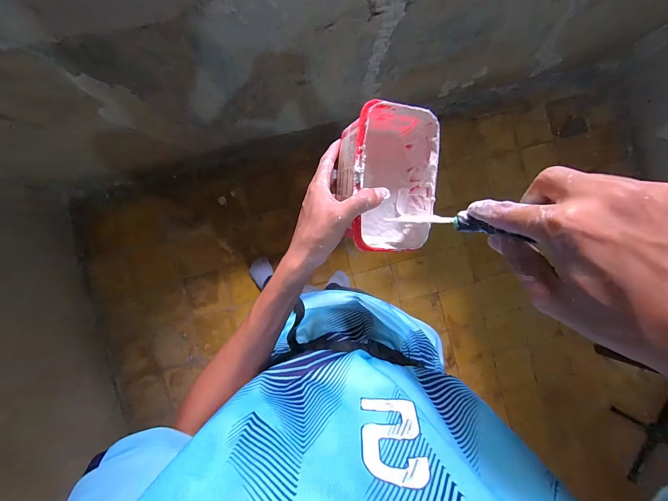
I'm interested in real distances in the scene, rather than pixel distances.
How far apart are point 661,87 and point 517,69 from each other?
636 mm

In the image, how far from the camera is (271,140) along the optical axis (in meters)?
1.246

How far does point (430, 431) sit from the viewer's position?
25.8 centimetres

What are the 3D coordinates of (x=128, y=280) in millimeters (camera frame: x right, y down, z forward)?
(-924, 135, 1288)

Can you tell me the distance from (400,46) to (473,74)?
0.599 meters

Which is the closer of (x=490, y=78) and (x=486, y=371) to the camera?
(x=490, y=78)

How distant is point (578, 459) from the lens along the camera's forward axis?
1.460 meters

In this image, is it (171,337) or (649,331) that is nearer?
(649,331)

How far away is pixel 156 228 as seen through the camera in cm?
131.7

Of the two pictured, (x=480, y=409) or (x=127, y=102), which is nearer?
(x=480, y=409)

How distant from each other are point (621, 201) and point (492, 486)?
0.772 feet

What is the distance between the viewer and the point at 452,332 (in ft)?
4.910

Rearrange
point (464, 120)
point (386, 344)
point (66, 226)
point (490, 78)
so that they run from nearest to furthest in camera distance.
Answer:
point (386, 344)
point (66, 226)
point (490, 78)
point (464, 120)

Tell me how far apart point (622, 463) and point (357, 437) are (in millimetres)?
1860

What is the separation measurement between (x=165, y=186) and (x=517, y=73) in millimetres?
1619

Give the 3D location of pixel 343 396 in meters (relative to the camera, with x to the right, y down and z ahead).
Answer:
(0.010, 0.151, 0.297)

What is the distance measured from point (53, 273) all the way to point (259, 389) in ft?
4.201

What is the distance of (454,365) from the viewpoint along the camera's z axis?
1486mm

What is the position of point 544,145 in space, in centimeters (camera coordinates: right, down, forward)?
(107.4, -53.7, 146.2)

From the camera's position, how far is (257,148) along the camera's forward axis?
1.269 meters

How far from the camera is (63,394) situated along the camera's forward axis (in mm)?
1096

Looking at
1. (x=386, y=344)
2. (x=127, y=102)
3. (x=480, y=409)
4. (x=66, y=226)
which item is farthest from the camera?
(x=66, y=226)

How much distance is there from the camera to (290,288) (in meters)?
0.319
